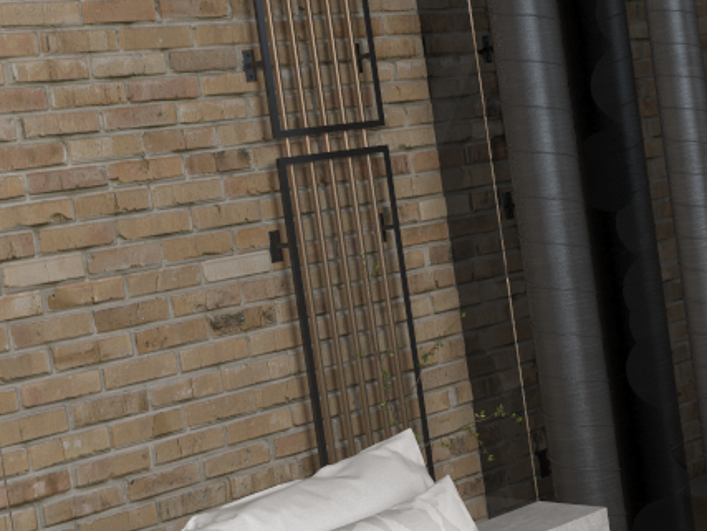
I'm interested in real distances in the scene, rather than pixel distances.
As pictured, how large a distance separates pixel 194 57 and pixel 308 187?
39 centimetres

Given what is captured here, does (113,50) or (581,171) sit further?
(581,171)

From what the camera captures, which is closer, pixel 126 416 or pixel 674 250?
pixel 126 416

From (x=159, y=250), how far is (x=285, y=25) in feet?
1.96

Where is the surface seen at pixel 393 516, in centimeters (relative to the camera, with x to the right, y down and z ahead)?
(7, 45, 265)

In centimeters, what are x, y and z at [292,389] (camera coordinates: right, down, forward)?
(-13, 26, 312)

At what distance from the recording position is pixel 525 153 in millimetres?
4314

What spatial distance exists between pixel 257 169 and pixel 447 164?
57 centimetres

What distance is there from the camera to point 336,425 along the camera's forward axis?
3196 millimetres

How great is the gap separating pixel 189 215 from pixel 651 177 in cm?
182

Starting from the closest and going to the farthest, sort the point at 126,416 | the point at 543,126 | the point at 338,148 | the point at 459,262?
the point at 126,416
the point at 338,148
the point at 459,262
the point at 543,126

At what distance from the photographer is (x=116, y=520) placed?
2.81m

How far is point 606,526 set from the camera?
3459 millimetres

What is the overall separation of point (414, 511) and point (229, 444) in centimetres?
49

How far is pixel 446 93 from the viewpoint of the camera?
3.48 meters

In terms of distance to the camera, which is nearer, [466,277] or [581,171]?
[466,277]

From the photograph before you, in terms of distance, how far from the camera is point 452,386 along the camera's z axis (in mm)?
3440

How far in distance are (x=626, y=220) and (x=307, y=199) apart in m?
1.54

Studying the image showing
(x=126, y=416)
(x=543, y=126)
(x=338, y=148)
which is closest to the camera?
(x=126, y=416)

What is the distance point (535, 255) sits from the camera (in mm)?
4342

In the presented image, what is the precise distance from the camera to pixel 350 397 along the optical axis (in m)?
3.22

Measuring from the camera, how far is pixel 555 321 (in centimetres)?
434

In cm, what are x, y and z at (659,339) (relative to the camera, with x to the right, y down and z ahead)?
(90, 22, 439)
